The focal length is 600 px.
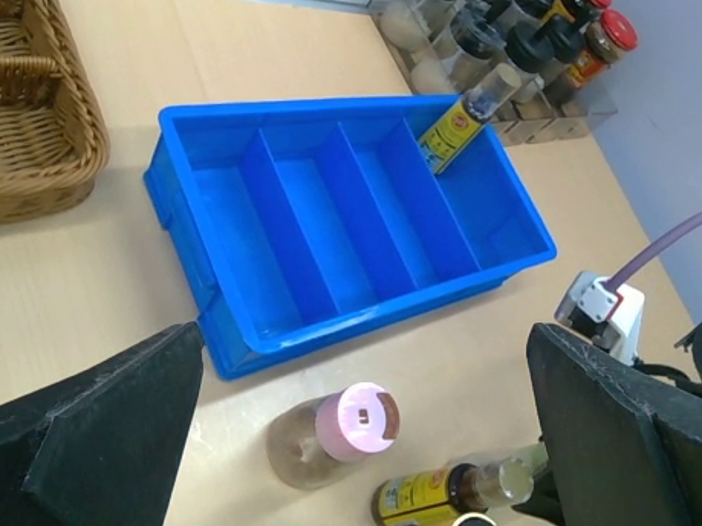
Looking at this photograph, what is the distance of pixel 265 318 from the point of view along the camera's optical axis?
0.498 m

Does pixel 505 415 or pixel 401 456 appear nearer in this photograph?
pixel 401 456

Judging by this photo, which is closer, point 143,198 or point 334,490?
point 334,490

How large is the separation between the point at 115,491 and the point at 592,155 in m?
0.881

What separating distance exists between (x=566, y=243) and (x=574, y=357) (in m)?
0.667

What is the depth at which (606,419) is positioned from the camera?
0.321ft

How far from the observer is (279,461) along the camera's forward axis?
17.36 inches

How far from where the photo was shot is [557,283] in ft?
2.292

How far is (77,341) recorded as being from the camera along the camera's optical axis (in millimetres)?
427

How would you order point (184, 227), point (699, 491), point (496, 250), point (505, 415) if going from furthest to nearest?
point (496, 250) > point (505, 415) > point (184, 227) > point (699, 491)

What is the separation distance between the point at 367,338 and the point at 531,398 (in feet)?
0.636

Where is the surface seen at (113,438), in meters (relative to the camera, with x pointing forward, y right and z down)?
(0.107, -0.041, 0.031)

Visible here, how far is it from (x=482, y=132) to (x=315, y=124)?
0.191m

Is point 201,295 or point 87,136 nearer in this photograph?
point 87,136

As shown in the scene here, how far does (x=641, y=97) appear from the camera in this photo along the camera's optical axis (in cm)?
84.0

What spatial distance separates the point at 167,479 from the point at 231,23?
588mm

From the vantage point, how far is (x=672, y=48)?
2.623 ft

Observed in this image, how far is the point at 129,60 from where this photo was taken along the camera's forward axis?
1.806 feet

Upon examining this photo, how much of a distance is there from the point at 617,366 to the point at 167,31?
58.3 centimetres

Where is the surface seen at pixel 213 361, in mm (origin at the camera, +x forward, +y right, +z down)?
(463, -105, 75)

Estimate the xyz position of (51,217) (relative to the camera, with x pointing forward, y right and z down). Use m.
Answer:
(0.456, -0.222, -0.033)

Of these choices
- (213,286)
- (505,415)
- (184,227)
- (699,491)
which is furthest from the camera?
(505,415)

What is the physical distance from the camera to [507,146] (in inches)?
30.32
